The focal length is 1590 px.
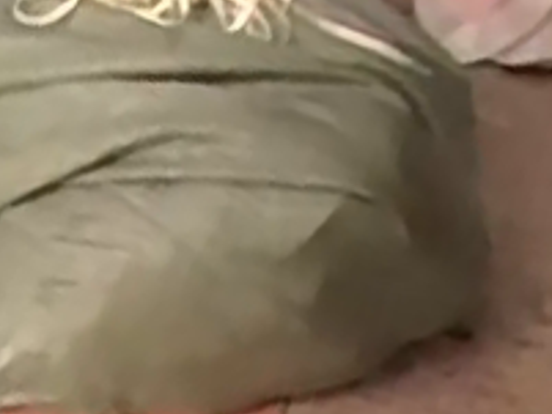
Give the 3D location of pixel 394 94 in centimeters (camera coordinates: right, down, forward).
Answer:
(10.3, -9.8, 139.0)

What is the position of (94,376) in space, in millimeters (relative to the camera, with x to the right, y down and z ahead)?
(-155, 145, 1354)

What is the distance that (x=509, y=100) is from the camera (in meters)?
2.016

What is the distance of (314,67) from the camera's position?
4.605ft

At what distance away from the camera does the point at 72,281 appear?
1.326m

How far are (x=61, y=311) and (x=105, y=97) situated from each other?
18.5 centimetres

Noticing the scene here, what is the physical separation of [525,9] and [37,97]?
1.022 m

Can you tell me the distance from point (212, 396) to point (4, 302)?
0.196 m

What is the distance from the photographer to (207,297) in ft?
4.287

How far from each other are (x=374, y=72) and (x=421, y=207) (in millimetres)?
134

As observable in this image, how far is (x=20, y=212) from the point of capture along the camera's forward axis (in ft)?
4.415

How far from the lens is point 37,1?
1.472 meters

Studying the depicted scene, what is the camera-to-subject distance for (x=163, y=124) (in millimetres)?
1312

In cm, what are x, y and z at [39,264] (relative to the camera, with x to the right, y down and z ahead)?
(-19.9, 4.9, 133.5)

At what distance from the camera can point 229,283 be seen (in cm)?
129.7

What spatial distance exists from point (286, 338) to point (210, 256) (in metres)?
0.114

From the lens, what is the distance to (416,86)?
4.632 ft
